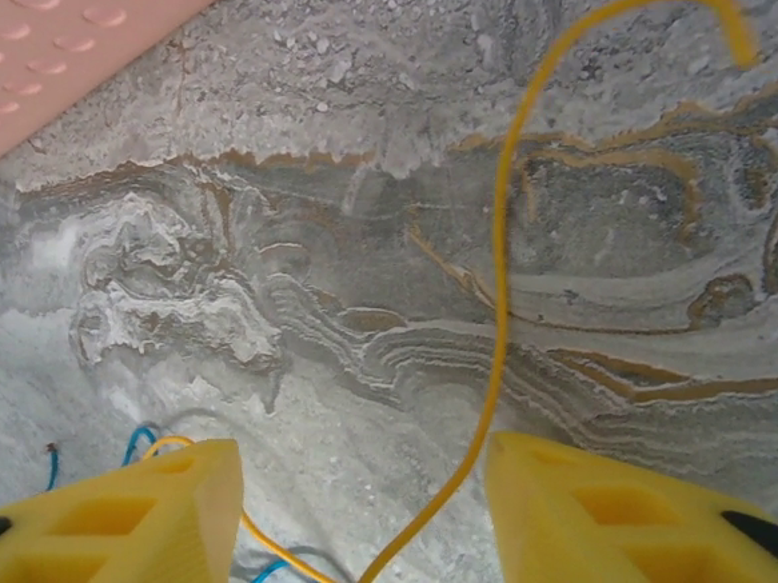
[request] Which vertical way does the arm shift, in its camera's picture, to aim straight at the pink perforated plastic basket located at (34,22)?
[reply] Up.
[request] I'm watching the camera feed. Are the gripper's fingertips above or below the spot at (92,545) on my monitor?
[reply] Above.
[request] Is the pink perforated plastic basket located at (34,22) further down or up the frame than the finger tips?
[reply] Up.
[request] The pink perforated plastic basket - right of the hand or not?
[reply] No.
